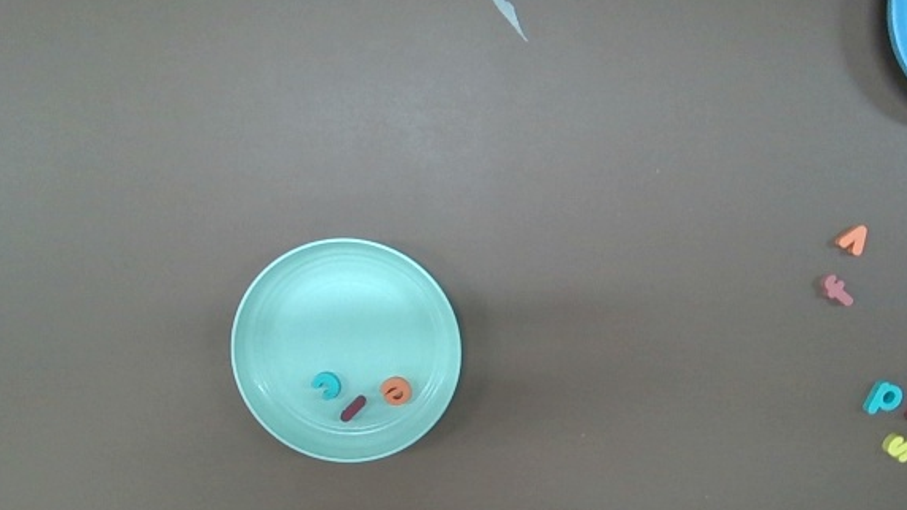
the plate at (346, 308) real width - 197 mm.
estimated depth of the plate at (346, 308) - 541 mm.
